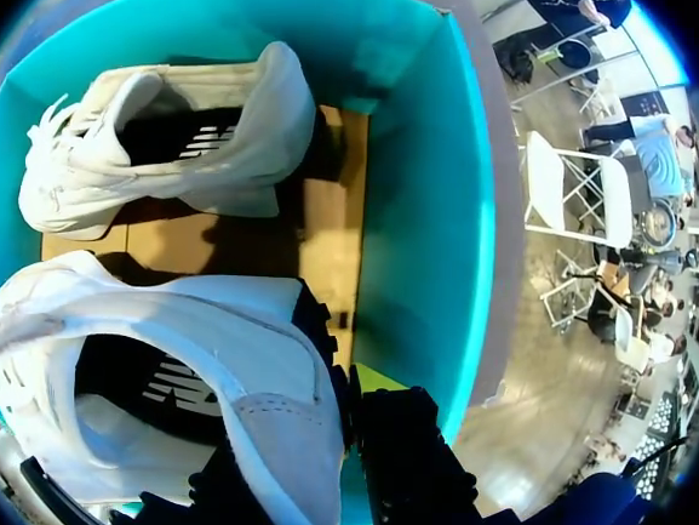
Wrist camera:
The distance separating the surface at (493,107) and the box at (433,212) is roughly thirty centimetres.
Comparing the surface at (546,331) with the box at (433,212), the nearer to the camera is the box at (433,212).
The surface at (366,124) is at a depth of twenty-two centimetres.
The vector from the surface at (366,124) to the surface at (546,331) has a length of two hundred fifteen centimetres.
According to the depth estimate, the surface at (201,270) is eighteen centimetres from the camera.
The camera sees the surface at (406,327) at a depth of fourteen centimetres.
